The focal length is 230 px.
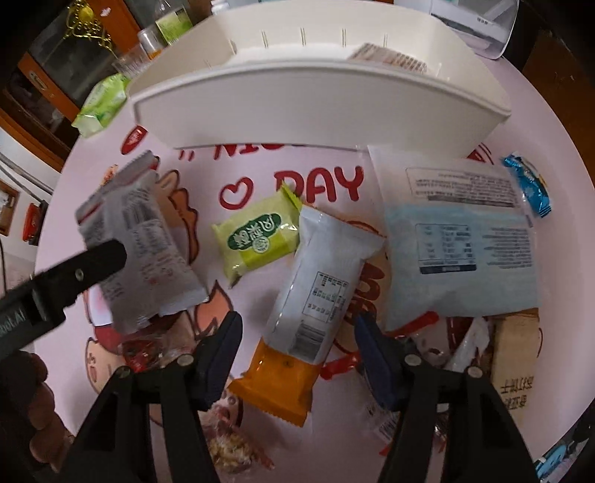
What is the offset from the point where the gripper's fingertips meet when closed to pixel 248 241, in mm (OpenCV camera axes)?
(-32, -46, 13)

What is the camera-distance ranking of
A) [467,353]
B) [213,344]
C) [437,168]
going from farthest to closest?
[437,168], [467,353], [213,344]

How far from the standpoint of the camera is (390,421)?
0.378 feet

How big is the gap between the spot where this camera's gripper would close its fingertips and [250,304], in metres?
0.04

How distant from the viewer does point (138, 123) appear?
141 millimetres

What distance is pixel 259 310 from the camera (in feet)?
0.48

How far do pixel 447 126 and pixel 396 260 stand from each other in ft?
0.32

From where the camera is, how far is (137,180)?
0.405ft

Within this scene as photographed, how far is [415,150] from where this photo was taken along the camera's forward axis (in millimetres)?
135

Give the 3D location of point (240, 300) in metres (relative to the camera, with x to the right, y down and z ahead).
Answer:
(-0.039, 0.030, 0.149)

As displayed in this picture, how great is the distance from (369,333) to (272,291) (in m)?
0.07

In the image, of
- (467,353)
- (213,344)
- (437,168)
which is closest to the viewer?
(213,344)

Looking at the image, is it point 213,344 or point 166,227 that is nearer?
point 213,344

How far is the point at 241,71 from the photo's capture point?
0.10 meters

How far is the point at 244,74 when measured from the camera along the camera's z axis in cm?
10.0

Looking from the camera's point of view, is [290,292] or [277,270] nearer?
[290,292]

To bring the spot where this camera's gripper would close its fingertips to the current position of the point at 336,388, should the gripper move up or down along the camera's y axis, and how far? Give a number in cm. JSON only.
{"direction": "down", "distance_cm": 4.8}

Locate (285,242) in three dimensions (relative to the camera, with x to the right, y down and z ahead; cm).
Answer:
(-0.8, -0.8, 14.1)

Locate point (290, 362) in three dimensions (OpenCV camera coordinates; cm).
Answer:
(-0.4, 5.8, 11.5)

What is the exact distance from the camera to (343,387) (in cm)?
12.7

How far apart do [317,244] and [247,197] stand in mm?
76

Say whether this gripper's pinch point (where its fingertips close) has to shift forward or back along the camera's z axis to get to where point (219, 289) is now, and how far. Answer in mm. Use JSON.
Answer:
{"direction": "forward", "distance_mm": 23}

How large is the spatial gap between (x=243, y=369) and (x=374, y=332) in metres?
0.09

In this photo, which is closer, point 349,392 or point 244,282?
point 349,392

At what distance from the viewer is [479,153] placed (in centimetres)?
15.5

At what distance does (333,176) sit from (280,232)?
64 mm

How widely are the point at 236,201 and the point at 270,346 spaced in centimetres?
11.0
